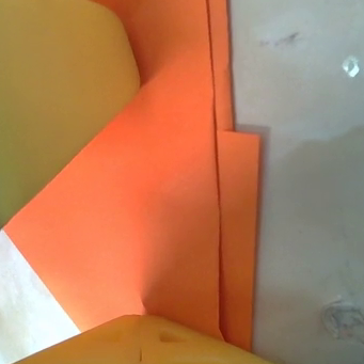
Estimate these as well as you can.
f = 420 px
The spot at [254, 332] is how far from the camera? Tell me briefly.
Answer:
Looks like 0.08 m.
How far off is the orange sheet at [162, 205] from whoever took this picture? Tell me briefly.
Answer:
Its depth is about 0.08 m.
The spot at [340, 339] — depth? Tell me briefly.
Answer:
0.07 m from the camera.
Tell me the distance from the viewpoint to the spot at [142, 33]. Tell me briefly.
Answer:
Somewhere near 0.07 m.
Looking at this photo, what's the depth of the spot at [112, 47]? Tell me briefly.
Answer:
Roughly 0.07 m.
